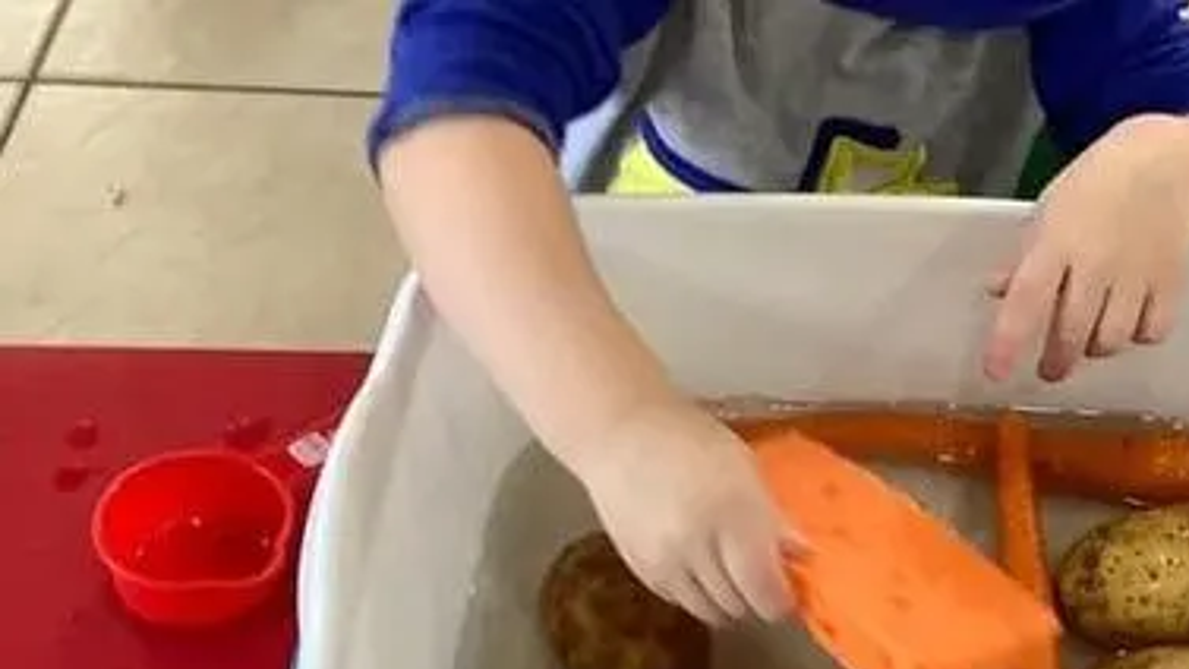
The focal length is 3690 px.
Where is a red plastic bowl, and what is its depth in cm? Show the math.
Pixel: (193, 538)
Endpoints: (96, 550), (294, 519)
Size in pixels = sqrt((294 - 96)^2 + (550 - 519)^2) = 200 px
True size ≈ 7.1 cm
Depth = focal length * true size / size in pixels = 3690 * 7.1 / 200 = 131.0 cm
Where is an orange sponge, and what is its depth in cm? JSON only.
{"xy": [897, 585], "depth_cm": 113.9}
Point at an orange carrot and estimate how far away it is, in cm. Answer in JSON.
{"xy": [1051, 449], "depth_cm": 135.6}
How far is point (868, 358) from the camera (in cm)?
135.7
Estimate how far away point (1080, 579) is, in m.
1.299
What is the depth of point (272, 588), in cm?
128.3
